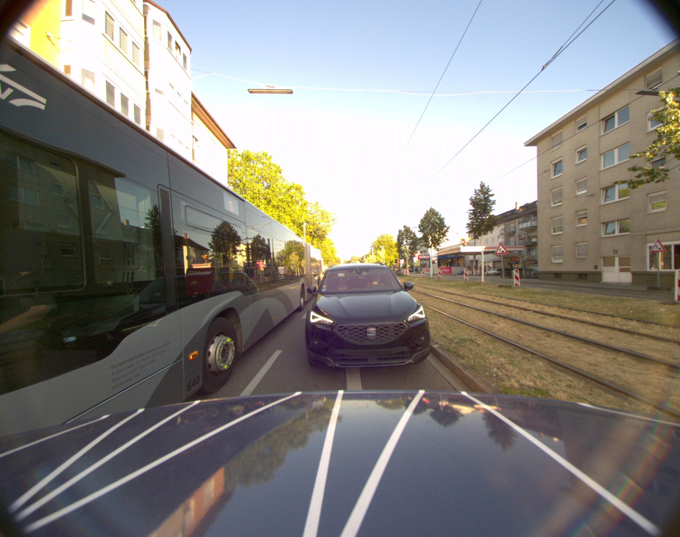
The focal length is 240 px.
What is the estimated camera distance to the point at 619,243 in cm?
1770

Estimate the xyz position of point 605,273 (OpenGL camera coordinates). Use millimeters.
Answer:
(20709, -193, -18756)

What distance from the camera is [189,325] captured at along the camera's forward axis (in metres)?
2.53

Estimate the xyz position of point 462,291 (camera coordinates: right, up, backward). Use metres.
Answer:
(7.65, -1.29, -15.01)

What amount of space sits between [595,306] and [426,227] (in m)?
18.7

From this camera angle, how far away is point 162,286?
212 cm

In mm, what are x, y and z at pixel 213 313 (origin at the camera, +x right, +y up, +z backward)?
(-1604, -533, -3005)

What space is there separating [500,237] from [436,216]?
38.6 meters

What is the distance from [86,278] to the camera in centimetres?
178

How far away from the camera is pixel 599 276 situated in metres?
19.1

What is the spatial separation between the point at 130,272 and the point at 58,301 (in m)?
0.52

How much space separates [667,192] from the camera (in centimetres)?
1494

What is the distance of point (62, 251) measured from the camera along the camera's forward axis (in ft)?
4.75

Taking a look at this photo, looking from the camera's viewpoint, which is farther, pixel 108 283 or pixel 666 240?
pixel 666 240

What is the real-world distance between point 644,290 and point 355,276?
67.9 feet

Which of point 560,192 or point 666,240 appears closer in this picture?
point 666,240

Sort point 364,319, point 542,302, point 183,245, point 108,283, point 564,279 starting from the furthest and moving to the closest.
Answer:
point 564,279 > point 542,302 > point 364,319 > point 183,245 > point 108,283

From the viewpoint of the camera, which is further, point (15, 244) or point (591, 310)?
point (591, 310)

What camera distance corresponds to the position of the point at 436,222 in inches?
1032

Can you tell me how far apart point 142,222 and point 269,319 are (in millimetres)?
3416

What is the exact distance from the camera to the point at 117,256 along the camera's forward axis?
1.85 metres

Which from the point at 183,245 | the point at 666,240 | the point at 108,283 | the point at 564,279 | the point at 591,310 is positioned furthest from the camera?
the point at 564,279

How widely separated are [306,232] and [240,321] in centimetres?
4654
